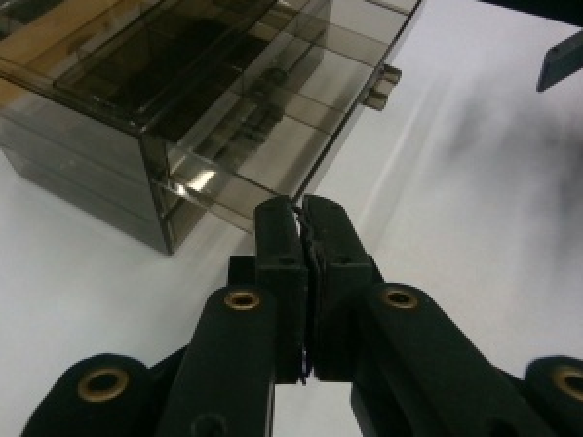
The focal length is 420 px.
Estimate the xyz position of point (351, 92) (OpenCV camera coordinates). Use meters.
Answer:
(0.050, -0.106, 0.363)

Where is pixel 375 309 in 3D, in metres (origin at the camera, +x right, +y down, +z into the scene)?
(0.014, 0.015, 0.072)

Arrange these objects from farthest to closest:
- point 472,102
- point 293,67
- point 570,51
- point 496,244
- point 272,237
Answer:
point 472,102 > point 293,67 > point 496,244 > point 570,51 > point 272,237

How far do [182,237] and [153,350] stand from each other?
0.071 meters

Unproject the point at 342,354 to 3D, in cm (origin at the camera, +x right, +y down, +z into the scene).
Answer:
(1.0, 2.7, 8.4)

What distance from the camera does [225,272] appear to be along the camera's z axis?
0.257 m

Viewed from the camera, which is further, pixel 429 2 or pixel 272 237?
pixel 429 2

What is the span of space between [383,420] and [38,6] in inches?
11.04

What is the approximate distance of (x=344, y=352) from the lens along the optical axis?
84mm

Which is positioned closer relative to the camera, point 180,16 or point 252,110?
point 252,110

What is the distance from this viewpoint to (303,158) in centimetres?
31.6

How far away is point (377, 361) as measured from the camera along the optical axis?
0.227ft

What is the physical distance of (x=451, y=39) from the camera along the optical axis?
0.418 metres

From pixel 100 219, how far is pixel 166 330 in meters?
0.090

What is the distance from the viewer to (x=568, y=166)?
33.7 centimetres

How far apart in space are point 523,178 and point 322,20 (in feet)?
0.624

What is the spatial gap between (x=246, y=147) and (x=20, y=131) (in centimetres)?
14.1

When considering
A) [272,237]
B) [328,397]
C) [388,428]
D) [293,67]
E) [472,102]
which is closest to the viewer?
[388,428]

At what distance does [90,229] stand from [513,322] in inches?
10.47

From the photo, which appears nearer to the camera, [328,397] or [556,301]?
[328,397]

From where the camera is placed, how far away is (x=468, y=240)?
289 mm

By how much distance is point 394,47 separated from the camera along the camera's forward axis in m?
0.250

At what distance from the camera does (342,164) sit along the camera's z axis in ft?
1.038
